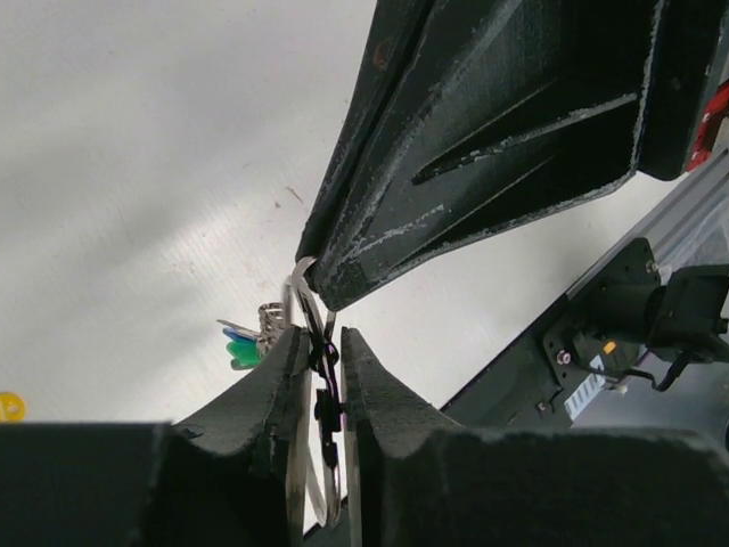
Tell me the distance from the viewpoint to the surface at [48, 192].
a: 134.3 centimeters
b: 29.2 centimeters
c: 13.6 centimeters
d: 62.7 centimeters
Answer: b
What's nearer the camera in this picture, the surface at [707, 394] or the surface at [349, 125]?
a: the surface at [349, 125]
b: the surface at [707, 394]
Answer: a
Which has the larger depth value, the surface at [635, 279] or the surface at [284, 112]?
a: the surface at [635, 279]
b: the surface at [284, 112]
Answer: a
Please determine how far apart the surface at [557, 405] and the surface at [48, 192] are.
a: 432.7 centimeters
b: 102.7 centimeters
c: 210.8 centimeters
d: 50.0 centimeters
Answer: d
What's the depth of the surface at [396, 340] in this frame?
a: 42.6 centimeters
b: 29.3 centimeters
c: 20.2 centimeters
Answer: a
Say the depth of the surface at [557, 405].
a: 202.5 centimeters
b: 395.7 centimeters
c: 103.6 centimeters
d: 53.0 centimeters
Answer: d
